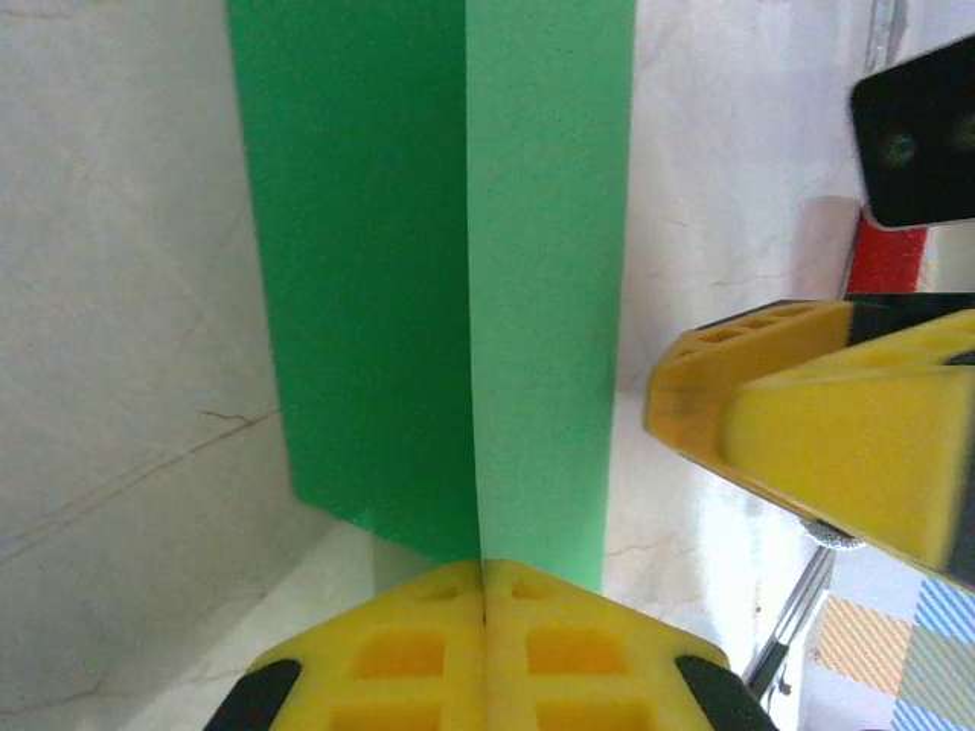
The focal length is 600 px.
Vertically, in the tool's frame, how far is it from the tool tip's line to the sheet near column 457, row 274?
=> Up: 51 millimetres
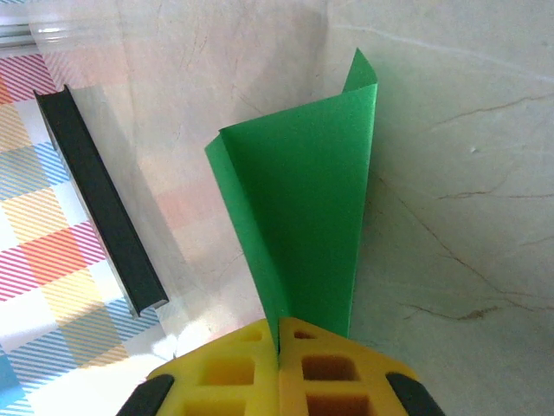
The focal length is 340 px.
Vertically, in the tool's frame, how far is it from the tool tip's line to the paper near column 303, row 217?
=> Up: 28 millimetres
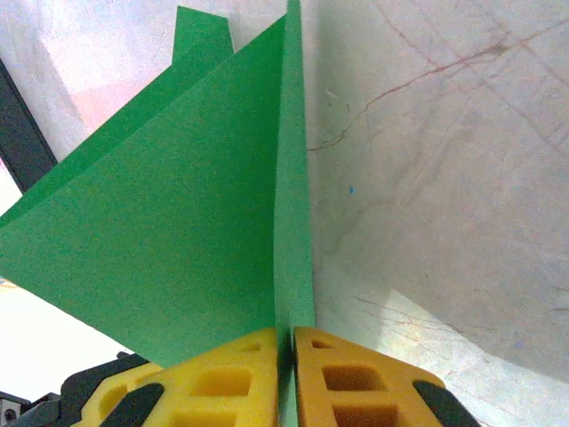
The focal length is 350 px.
Vertically, in the tool's frame, how far is it from the tool tip's line to the paper near column 178, row 240?
=> Up: 25 millimetres
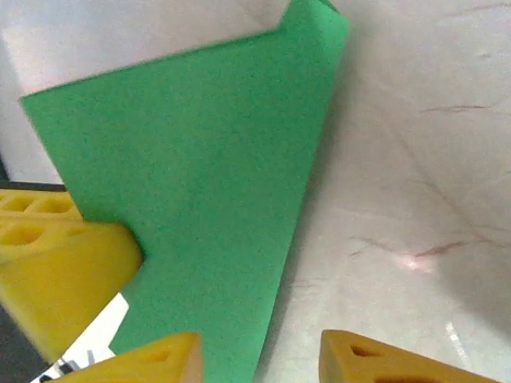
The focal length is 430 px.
Vertically, in the tool's frame, how far is it from the tool tip's line to the plane near column 202, row 181?
=> Up: 24 millimetres
